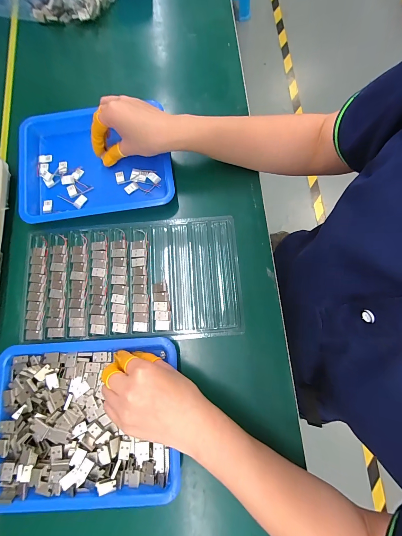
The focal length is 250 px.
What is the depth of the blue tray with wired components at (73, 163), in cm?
37.8
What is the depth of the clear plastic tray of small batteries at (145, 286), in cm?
34.7
